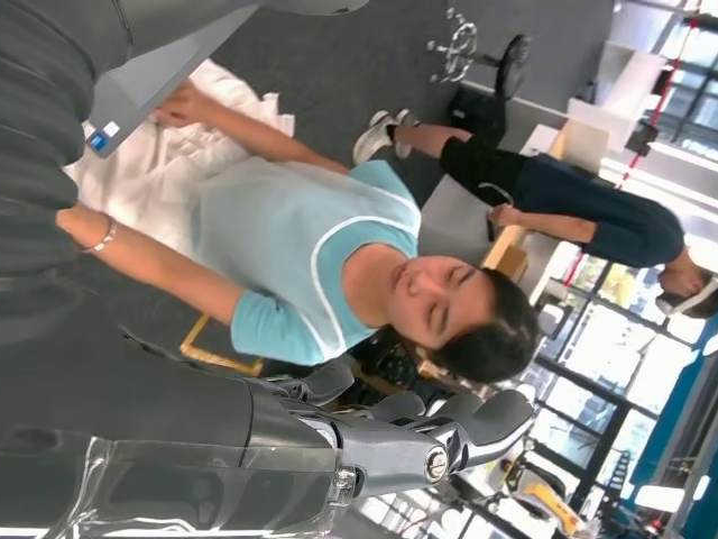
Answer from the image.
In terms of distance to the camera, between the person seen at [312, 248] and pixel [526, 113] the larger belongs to pixel [526, 113].
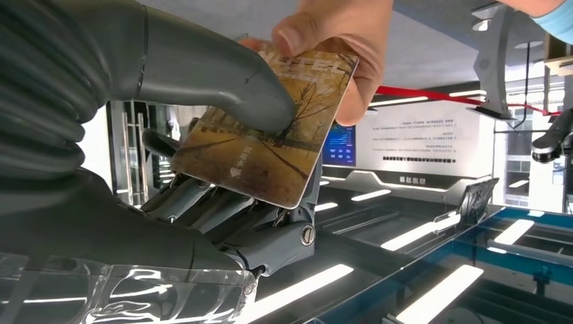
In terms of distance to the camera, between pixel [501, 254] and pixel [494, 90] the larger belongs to pixel [501, 254].
